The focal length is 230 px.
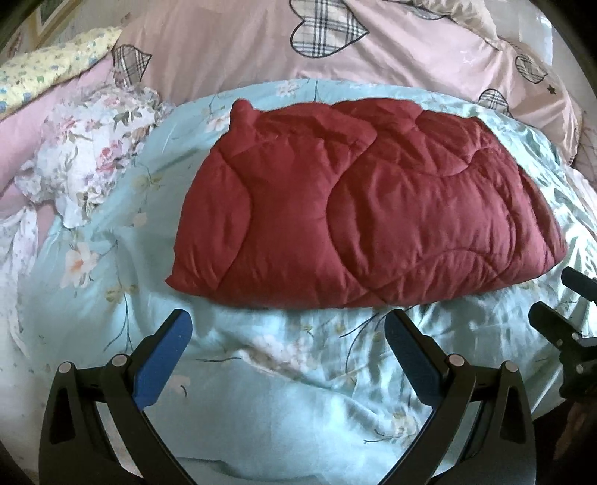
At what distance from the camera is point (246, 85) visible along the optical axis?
486mm

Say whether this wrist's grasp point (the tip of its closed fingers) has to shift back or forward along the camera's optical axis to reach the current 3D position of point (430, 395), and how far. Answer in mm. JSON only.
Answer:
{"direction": "back", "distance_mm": 73}

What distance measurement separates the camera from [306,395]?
0.164m

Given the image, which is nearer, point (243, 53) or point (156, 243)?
point (156, 243)

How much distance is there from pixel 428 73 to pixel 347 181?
55.6 cm

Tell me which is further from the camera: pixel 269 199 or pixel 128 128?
pixel 128 128

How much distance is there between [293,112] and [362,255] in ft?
0.670

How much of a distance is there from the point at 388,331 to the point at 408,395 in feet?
0.449

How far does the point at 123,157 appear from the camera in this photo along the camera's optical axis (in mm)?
417

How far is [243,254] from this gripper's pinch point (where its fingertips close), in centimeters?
6.2

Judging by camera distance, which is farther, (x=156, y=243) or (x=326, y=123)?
(x=156, y=243)

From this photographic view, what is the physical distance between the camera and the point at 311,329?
0.677ft

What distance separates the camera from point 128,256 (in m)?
0.262

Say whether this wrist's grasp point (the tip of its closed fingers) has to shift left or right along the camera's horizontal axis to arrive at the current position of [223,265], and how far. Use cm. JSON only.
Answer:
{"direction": "left", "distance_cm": 5.1}

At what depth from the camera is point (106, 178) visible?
38.0cm

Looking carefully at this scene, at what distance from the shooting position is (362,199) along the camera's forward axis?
17.1 centimetres

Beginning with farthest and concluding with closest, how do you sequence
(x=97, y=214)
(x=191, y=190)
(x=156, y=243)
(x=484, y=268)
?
(x=97, y=214), (x=156, y=243), (x=191, y=190), (x=484, y=268)

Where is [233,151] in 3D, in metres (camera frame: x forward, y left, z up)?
(0.229, 0.059, 0.100)

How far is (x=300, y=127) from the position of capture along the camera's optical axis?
23.3 cm

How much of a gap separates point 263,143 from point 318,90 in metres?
0.349

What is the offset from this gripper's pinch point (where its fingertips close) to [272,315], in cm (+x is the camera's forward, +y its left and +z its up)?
(8.0, 1.4, -3.2)

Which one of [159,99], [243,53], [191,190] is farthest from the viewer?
[159,99]

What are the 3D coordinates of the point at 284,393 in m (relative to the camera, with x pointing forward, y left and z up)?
(0.162, 0.002, -0.123)

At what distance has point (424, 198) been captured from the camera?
162 mm

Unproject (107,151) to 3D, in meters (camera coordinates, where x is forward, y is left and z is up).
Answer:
(0.372, 0.410, 0.211)

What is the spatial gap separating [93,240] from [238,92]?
0.469 metres

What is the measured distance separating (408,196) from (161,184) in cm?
38.3
